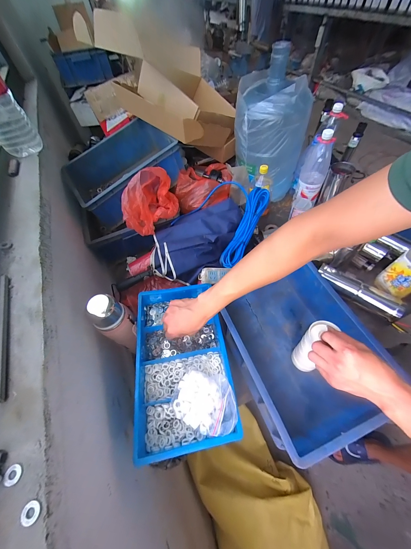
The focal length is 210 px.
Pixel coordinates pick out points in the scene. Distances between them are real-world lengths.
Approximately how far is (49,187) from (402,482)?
1.757 m

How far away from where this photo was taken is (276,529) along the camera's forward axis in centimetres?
64.4

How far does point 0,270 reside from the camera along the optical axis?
39.8 centimetres

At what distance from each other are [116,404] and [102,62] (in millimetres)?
1781

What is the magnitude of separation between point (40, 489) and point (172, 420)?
0.840 ft

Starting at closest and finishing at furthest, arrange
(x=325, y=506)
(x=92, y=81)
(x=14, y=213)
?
(x=14, y=213)
(x=325, y=506)
(x=92, y=81)

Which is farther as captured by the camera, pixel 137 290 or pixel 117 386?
pixel 137 290

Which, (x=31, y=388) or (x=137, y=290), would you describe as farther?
(x=137, y=290)

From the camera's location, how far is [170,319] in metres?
0.456

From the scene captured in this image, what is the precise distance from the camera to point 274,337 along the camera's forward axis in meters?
0.630

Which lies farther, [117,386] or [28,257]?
[117,386]

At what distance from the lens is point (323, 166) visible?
785mm

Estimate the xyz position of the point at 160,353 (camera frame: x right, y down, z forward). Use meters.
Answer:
(-0.113, 0.197, 0.520)

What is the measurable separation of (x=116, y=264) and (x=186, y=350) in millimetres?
500

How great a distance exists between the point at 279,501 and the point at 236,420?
0.590 m

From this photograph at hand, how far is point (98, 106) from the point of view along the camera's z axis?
961 mm

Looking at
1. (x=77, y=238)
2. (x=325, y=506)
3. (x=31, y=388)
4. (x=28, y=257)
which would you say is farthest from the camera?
(x=325, y=506)

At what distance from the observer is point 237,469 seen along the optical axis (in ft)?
2.492

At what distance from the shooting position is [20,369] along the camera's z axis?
0.294m

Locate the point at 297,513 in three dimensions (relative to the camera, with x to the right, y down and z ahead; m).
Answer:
(0.303, 0.788, 0.687)

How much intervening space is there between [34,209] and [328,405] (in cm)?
86.7

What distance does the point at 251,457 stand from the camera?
79.5 centimetres

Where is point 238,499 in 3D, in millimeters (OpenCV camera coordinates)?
(109, 738, 682)
